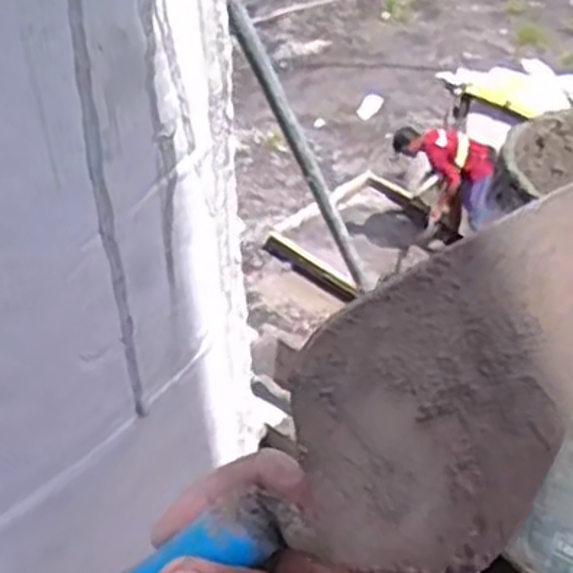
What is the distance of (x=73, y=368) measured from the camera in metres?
0.379

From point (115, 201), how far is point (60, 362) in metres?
0.066

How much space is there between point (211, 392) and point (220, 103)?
0.154m

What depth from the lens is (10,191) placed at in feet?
1.050

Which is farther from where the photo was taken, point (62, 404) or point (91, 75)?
point (62, 404)

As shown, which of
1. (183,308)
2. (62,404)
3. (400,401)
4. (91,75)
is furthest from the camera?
(183,308)

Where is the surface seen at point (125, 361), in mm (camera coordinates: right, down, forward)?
(-69, 32, 406)

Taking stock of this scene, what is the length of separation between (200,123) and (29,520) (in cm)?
18.1

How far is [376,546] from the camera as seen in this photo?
0.302 m

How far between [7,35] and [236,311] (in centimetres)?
20.9

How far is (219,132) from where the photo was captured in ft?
1.356

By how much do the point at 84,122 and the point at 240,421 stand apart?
0.233 m

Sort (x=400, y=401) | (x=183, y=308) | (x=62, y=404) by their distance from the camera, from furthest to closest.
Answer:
(x=183, y=308) > (x=62, y=404) > (x=400, y=401)

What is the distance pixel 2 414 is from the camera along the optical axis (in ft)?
1.164

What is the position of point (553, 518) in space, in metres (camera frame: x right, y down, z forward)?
(0.212, 0.184, 0.743)

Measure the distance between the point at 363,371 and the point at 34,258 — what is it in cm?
12.7

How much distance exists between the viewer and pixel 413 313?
29.7cm

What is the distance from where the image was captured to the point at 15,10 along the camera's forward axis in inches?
11.84

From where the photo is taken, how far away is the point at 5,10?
0.977 feet

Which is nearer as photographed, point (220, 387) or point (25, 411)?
point (25, 411)

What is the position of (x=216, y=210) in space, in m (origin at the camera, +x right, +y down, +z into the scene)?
(-0.032, -0.034, 0.435)

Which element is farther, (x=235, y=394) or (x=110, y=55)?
(x=235, y=394)

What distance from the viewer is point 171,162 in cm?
39.3
